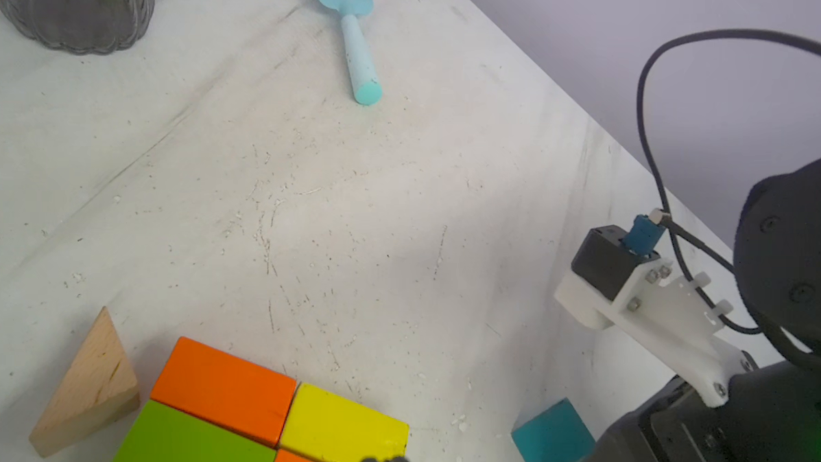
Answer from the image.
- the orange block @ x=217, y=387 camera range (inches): 8.5
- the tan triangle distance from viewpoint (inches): 7.7
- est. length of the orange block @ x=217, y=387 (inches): 2.3
